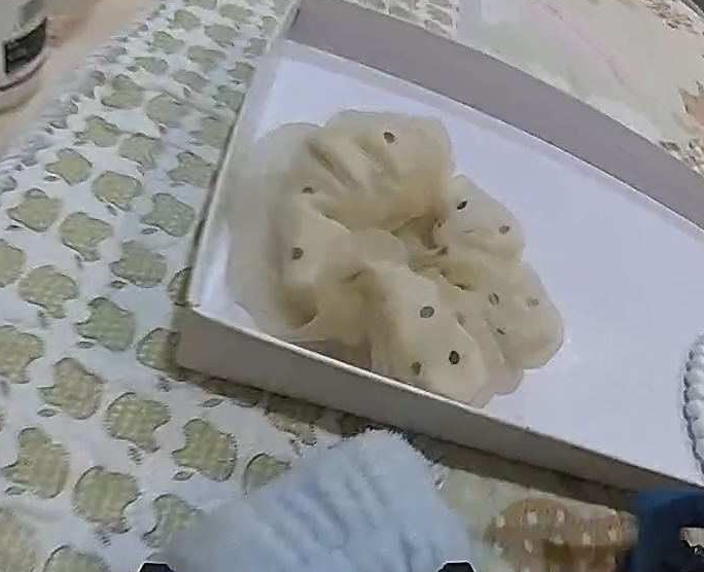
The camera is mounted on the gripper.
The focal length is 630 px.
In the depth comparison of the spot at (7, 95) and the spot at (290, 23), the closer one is the spot at (7, 95).
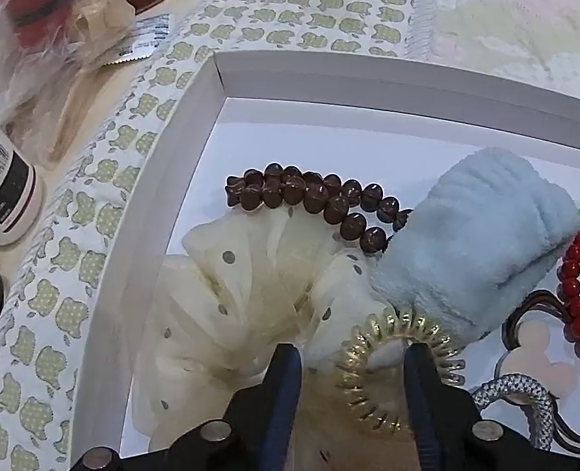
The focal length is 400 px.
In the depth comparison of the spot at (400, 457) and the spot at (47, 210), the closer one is the spot at (400, 457).
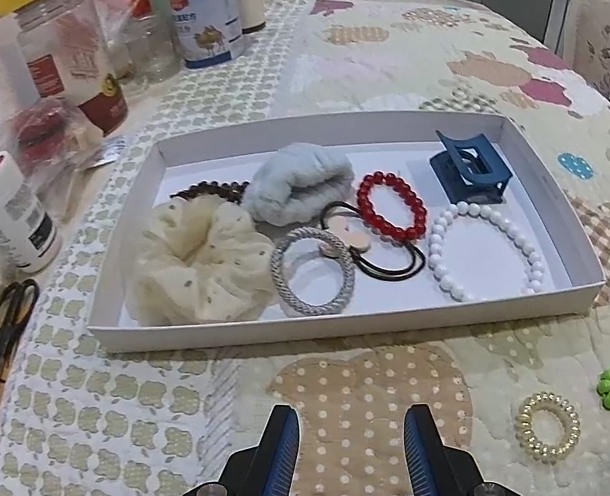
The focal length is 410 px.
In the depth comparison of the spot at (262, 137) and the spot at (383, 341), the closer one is the spot at (383, 341).
